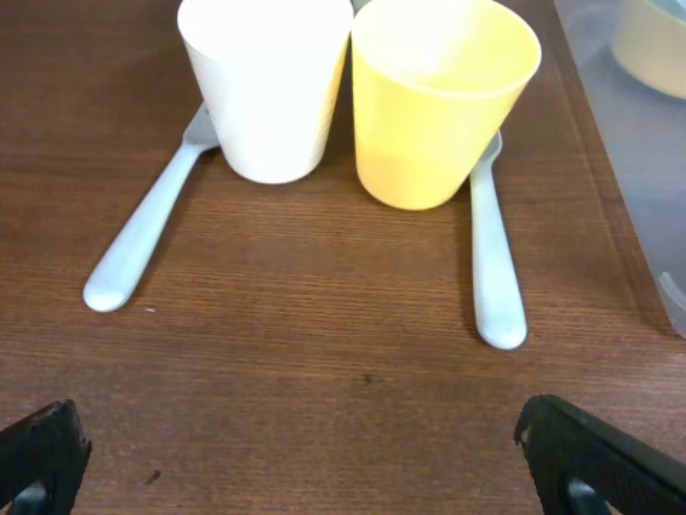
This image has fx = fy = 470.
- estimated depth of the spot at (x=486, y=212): 24.4 centimetres
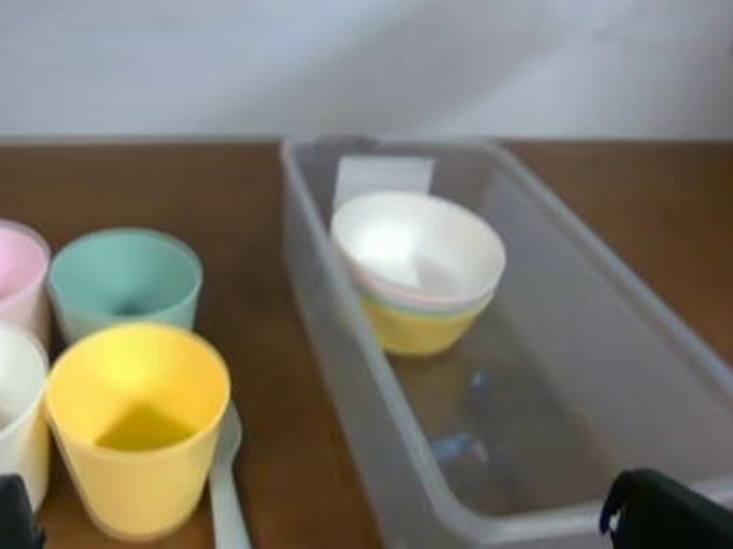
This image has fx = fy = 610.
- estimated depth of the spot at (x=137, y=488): 24.9 centimetres
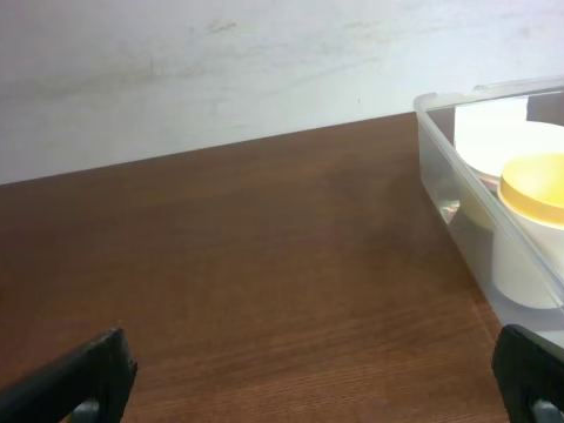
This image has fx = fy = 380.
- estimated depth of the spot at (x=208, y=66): 57.0 centimetres
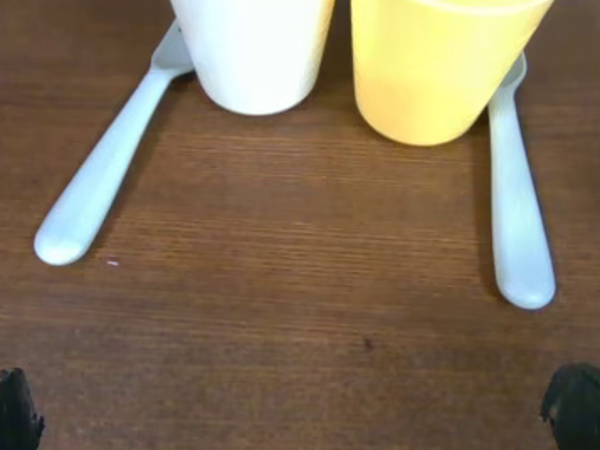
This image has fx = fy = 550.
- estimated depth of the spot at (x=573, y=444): 9.1 centimetres
